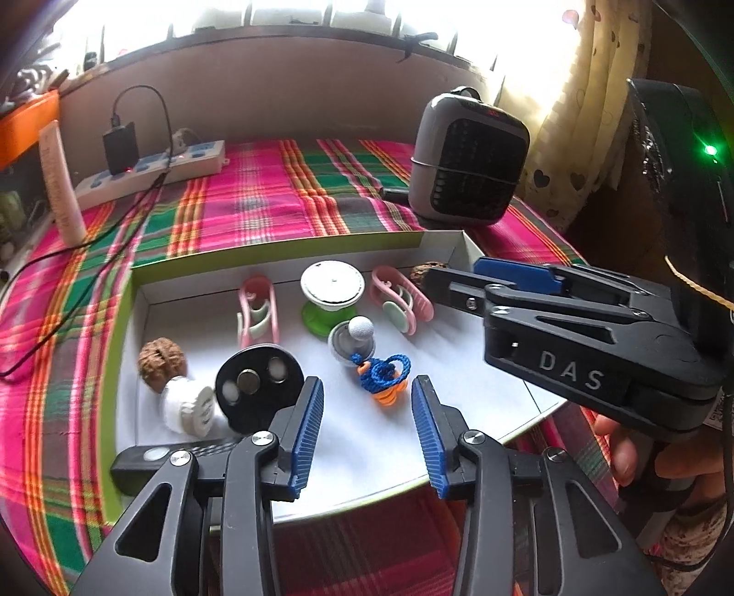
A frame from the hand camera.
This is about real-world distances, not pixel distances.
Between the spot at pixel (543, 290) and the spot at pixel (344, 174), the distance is 11 inches.
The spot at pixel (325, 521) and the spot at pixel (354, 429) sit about 2 inches from each other.
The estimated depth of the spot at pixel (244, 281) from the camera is 6 inches.
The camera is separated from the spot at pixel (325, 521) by 4 inches.
